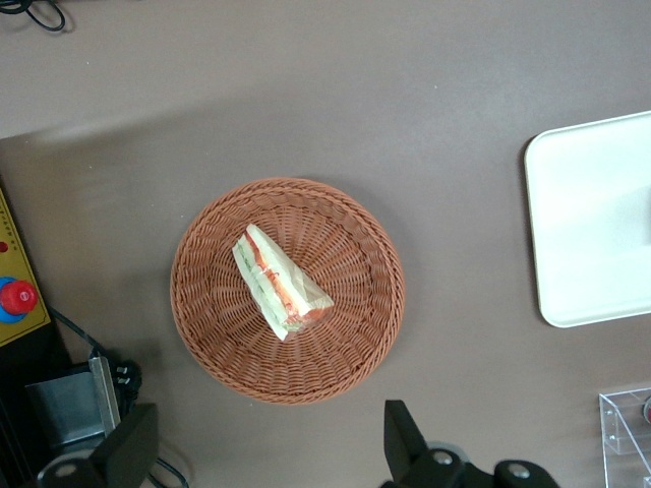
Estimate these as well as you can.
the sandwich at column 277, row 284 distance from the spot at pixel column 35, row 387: 13.9 inches
